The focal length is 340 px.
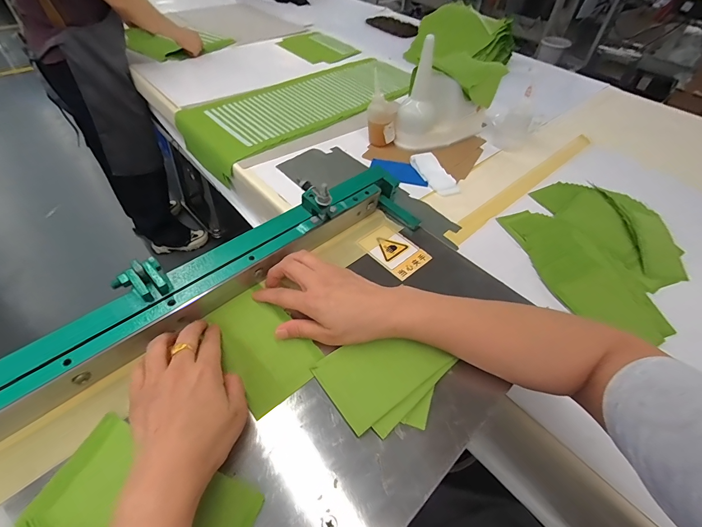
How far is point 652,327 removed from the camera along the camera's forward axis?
546 mm

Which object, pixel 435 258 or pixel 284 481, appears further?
pixel 435 258

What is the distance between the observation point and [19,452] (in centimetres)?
28.2

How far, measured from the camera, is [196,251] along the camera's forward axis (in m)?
1.666

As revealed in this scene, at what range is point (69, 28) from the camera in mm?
928

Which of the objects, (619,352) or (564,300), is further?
(564,300)

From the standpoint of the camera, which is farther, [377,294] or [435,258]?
[435,258]

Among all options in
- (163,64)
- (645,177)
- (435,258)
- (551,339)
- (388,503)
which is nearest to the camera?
(388,503)

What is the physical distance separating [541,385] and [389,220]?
0.275 m

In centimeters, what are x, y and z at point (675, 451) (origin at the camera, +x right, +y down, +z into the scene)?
(21.8, 12.6, 23.2)

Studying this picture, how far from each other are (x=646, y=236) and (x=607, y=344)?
0.504 metres

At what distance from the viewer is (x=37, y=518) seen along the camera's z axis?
0.254 meters

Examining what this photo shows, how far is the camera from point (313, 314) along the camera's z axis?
341 mm

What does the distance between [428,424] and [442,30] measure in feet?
4.555

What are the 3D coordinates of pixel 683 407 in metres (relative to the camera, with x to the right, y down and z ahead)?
(0.234, 0.101, 0.242)

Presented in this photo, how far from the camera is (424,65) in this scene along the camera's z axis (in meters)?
0.748

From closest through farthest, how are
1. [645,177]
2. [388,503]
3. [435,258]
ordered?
[388,503], [435,258], [645,177]

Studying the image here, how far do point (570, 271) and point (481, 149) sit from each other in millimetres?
426

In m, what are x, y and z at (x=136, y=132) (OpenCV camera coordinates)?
(-0.754, -0.458, 1.209)

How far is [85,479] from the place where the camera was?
0.274 metres

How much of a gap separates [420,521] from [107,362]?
1.427ft

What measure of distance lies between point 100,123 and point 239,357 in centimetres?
117.8

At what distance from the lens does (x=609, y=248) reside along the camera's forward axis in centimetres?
63.1
